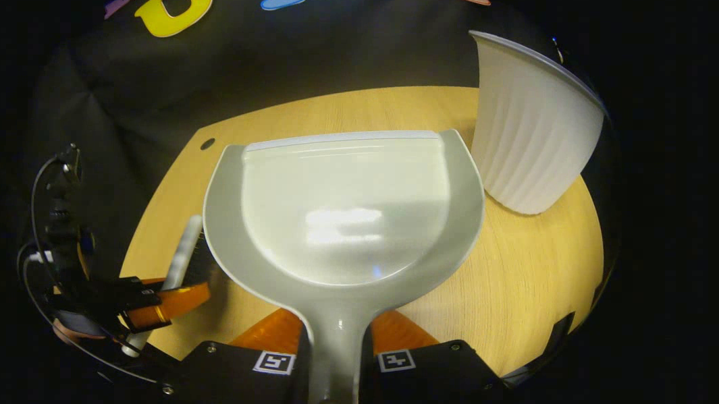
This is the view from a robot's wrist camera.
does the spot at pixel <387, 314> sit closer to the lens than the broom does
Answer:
Yep
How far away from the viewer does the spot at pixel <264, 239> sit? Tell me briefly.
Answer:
The z-distance from the camera to the spot at pixel <264, 239> is 15.4 centimetres.
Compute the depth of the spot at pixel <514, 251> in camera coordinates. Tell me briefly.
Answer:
From the viewpoint of this photo, the spot at pixel <514, 251> is 20.0 centimetres away.
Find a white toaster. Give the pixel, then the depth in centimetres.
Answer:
I can't see the white toaster here.
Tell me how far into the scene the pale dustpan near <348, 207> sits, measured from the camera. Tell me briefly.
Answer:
Seen from the camera, the pale dustpan near <348, 207> lies at a depth of 16.5 centimetres.
